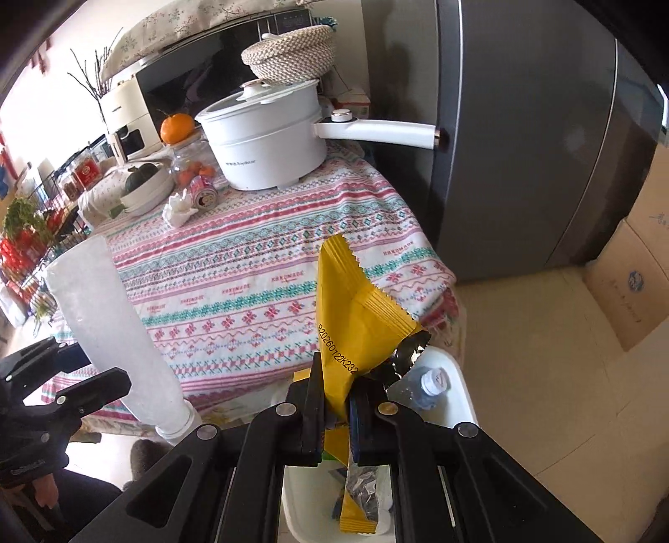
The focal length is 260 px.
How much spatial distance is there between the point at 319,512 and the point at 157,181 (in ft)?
2.366

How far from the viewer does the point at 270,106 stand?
29.8cm

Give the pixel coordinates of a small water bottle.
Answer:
(426, 386)

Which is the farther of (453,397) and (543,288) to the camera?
(543,288)

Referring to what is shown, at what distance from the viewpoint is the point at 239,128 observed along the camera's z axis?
0.317 meters

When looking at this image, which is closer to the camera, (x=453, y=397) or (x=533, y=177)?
(x=453, y=397)

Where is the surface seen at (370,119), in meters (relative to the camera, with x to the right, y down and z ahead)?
(0.098, -0.502, 0.611)

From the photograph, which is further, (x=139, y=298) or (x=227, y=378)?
(x=139, y=298)

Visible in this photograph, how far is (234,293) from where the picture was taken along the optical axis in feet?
1.013

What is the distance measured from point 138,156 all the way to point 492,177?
0.930 metres

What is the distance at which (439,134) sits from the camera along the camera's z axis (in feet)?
1.002

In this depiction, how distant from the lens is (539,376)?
1.510 feet

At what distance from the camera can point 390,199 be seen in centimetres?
37.5

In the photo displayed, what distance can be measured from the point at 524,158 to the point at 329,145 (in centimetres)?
41.7

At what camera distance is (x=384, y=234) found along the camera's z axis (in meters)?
0.324

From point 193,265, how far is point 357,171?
331 millimetres

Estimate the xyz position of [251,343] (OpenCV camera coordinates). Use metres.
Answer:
(-0.091, 0.053, 0.263)

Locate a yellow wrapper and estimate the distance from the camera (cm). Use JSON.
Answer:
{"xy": [355, 308], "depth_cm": 9.4}

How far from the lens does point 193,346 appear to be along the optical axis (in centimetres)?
26.9

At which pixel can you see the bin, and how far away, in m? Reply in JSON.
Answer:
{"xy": [456, 376], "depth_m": 0.264}
